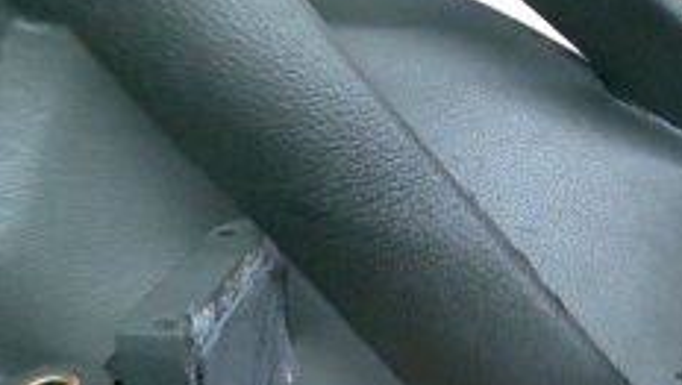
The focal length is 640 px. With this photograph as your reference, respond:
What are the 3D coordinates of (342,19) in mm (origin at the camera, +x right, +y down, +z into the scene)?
(1, -42, 160)

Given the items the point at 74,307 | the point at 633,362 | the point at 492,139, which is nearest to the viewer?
the point at 74,307

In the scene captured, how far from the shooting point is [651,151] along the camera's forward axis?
156 millimetres

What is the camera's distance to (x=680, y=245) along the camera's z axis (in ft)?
0.475

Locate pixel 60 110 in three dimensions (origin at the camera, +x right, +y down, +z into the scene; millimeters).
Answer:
(-46, -13, 116)

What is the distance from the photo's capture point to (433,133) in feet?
0.484

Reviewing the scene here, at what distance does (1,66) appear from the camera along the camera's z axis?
11.9cm

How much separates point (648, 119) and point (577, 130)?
0.022 metres

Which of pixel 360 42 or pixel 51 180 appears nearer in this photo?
pixel 51 180

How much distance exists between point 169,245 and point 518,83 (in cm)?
9.8

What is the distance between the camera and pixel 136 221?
10.8 centimetres

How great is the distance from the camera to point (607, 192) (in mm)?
149

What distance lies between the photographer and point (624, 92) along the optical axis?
0.531ft

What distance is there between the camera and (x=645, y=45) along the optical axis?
0.503 feet

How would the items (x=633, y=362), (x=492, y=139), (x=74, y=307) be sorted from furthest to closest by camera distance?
(x=492, y=139)
(x=633, y=362)
(x=74, y=307)

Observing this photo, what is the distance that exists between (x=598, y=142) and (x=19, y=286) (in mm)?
128

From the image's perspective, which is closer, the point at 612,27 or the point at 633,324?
the point at 633,324

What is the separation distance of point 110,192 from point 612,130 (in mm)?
119

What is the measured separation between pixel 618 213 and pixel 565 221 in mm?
16

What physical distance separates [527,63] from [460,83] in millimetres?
21

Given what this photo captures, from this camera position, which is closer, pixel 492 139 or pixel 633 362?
pixel 633 362

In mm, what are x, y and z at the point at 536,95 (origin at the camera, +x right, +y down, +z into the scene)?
(50, -25, 160)

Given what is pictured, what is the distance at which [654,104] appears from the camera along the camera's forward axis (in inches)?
6.30
